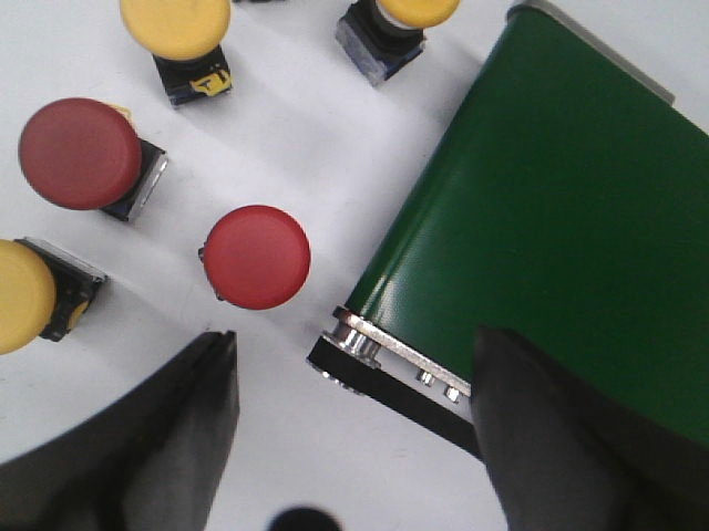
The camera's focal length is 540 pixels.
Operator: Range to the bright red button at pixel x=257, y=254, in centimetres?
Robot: I'd estimate 19.6 centimetres.
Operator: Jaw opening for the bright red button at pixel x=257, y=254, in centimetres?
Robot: 3.8 centimetres
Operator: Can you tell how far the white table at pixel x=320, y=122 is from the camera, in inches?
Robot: The white table at pixel x=320, y=122 sits about 11.0 inches away.
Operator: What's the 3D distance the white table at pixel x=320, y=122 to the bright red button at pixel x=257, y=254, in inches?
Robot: Close to 4.3 inches.
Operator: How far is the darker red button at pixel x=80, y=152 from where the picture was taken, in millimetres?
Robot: Roughly 185 millimetres from the viewpoint.
